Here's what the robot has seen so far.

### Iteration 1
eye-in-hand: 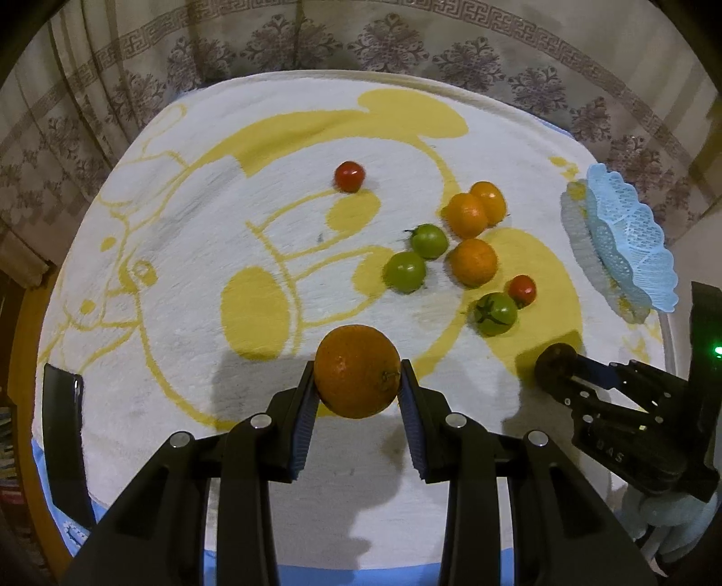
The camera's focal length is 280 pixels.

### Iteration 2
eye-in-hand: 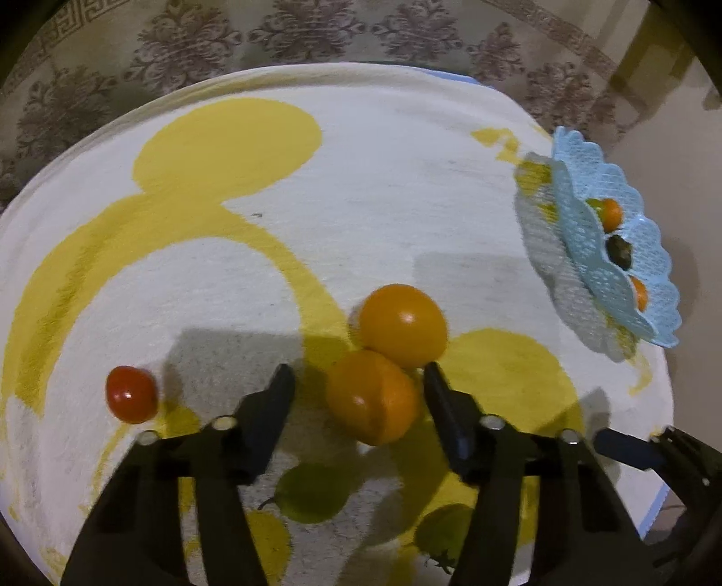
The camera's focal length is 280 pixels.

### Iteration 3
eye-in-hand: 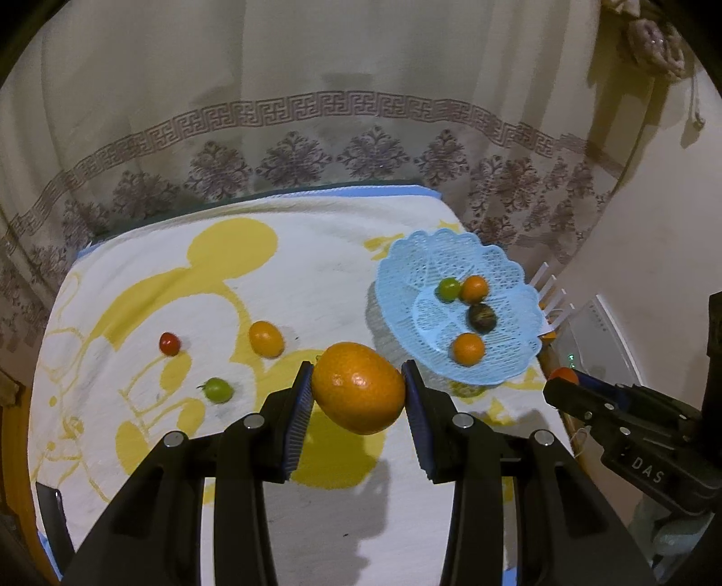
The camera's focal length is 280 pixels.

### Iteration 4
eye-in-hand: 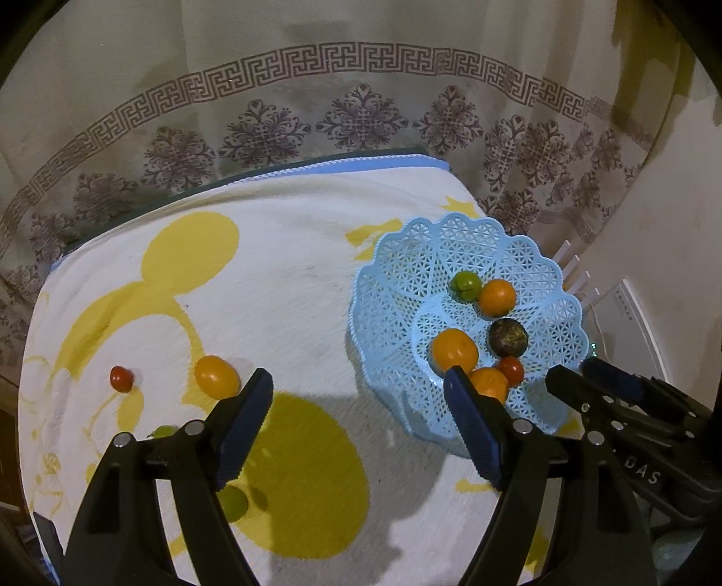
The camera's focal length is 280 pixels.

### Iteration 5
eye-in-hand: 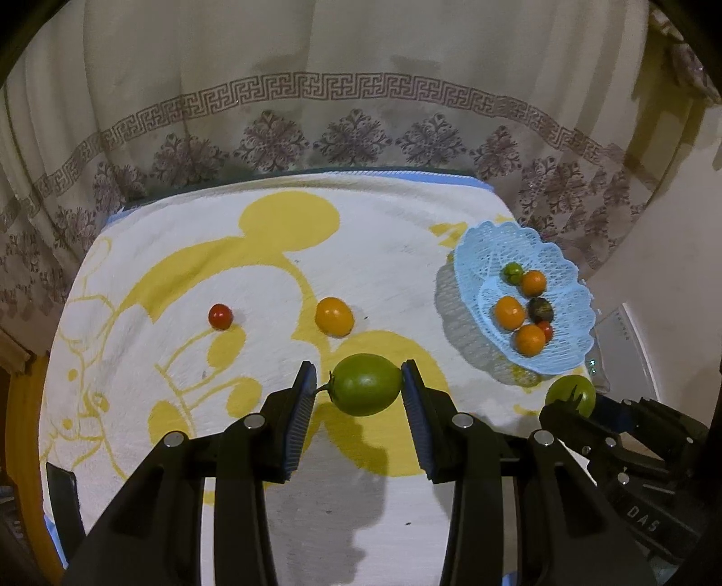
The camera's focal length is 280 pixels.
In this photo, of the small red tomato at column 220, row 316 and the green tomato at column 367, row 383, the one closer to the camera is the green tomato.
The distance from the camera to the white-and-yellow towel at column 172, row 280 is twelve inches.
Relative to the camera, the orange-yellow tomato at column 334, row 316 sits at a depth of eleven inches.
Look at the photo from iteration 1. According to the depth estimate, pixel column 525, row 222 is ten inches from the camera.
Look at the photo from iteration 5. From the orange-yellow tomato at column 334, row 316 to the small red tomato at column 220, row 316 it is five inches.
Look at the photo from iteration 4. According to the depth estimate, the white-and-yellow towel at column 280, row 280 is eleven inches from the camera.
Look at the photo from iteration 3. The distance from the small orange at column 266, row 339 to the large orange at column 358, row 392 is eight inches.
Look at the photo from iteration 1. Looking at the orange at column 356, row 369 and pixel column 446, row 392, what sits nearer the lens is the orange at column 356, row 369.
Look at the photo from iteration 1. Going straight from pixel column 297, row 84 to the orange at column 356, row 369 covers sixteen inches.
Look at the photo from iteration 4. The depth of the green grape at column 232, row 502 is six inches.
